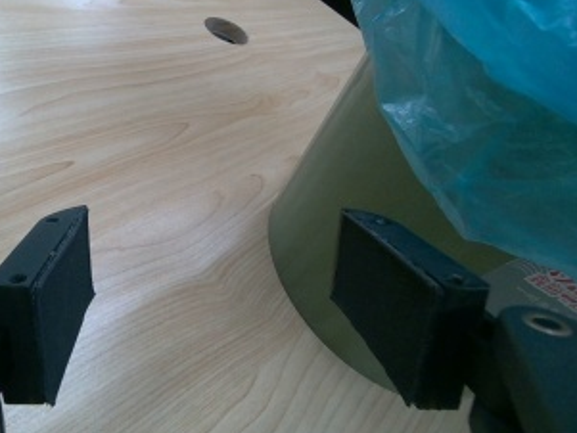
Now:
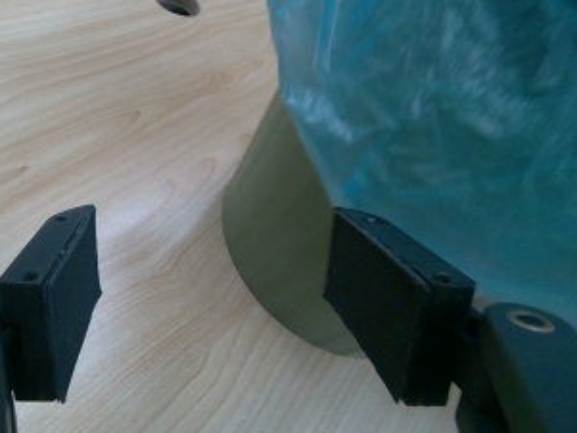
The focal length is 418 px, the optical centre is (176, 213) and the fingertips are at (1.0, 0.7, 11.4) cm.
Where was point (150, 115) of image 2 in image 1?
[199, 128]
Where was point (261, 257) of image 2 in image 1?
[310, 280]
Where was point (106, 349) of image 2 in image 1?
[145, 357]
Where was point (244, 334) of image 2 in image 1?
[295, 358]
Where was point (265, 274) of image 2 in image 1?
[315, 298]
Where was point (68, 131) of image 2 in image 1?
[115, 133]
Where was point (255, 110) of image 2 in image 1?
[304, 134]
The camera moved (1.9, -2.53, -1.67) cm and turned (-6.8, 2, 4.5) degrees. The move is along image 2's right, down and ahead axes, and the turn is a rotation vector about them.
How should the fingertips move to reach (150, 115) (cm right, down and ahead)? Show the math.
Match in image 1: (199, 128)
Lens distortion: small
With the camera's turn undone = (199, 128) rotated by (6.8, -2, -4.5) degrees = (176, 74)
Shift in y = 74 - 115 = -41 px
Pixels from centre = 74 - 213 = -139 px
Depth = (focal length * move down - pixels from centre * move ahead) / shift = (418 * (-2.53) - (-139) * (-1.67)) / (-41) = (-1057.54 - 232.13) / (-41) = -1289.67 / (-41) = 31.5 cm
Right of the camera = (x - centre x) * depth / focal length = (150 - 176) * 31.5 / 418 = -2.0 cm
Down from the camera = (y - centre y) * depth / focal length = (115 - 213) * 31.5 / 418 = -7.4 cm
Offset = (right, down, depth) - fingertips = (-2.0, -7.4, 31.5) - (1.0, 0.7, 11.4) = (-3.0, -8.1, 20.1) cm
Between the fingers? no
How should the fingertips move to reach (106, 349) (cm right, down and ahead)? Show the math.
Match in image 1: (145, 357)
Lens distortion: small
With the camera's turn undone = (145, 357) rotated by (6.8, -2, -4.5) degrees = (141, 306)
Shift in y = 306 - 349 = -43 px
Pixels from centre = 306 - 213 = 93 px
Depth = (focal length * move down - pixels from centre * move ahead) / shift = (418 * (-2.53) - 93 * (-1.67)) / (-43) = (-1057.54 - (-155.31)) / (-43) = -902.23 / (-43) = 21.0 cm
Right of the camera = (x - centre x) * depth / focal length = (106 - 176) * 21.0 / 418 = -3.5 cm
Down from the camera = (y - centre y) * depth / focal length = (349 - 213) * 21.0 / 418 = 6.8 cm
Offset = (right, down, depth) - fingertips = (-3.5, 6.8, 21.0) - (1.0, 0.7, 11.4) = (-4.5, 6.1, 9.6) cm
Between the fingers? no
